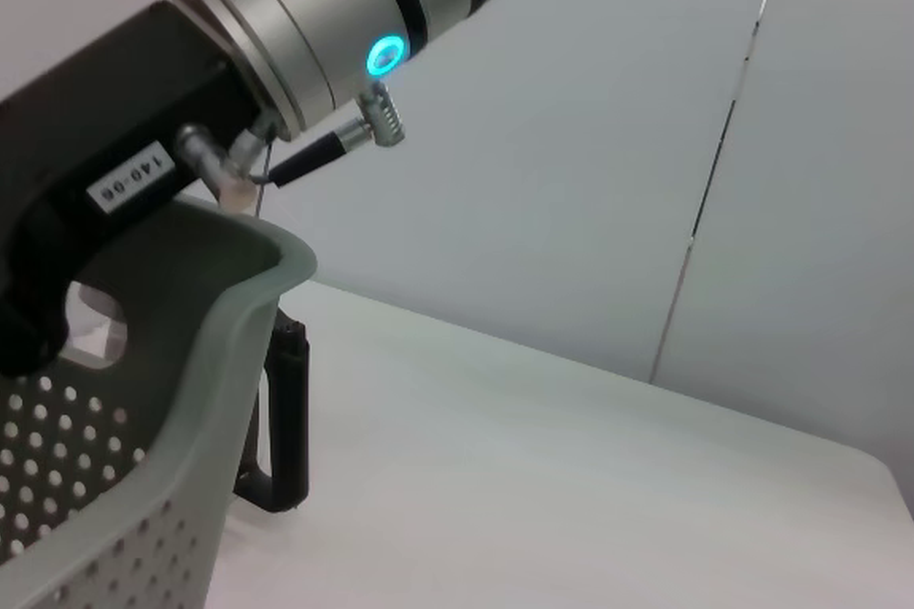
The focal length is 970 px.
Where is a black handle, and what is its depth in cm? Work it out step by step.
Location: (277, 493)
Edges: (265, 511), (308, 341)
Apparent size = √((308 − 265)² + (511 − 341)²) = 175 px
Actual size ≈ 8.4 cm
Depth = focal length × actual size ÷ apparent size = 970 × 8.4 ÷ 175 = 46.6 cm
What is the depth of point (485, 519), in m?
0.543
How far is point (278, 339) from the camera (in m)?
0.446
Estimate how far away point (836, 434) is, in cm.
84.0
